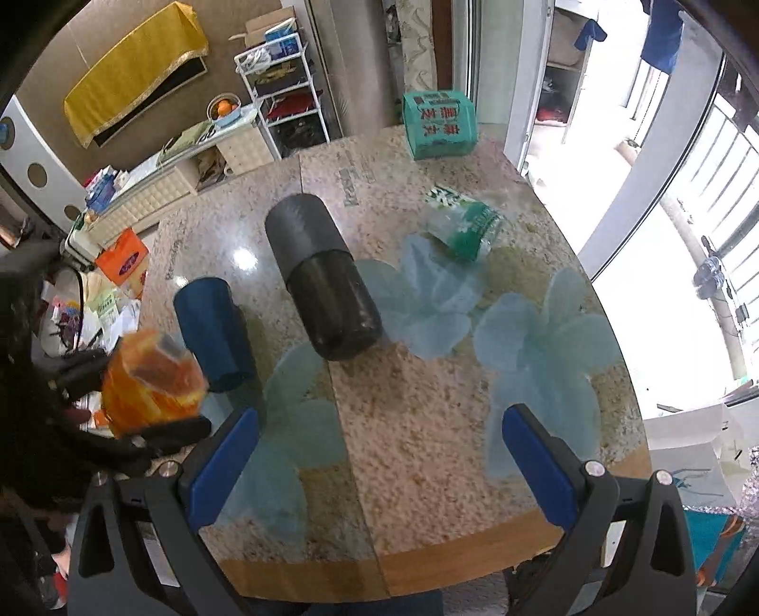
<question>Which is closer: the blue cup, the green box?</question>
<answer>The blue cup.</answer>
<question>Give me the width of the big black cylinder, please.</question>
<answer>7.0 cm.</answer>
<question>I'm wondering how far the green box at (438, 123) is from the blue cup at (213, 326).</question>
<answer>37.3 cm.</answer>
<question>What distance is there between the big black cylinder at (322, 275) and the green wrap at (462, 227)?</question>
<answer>14.5 cm.</answer>
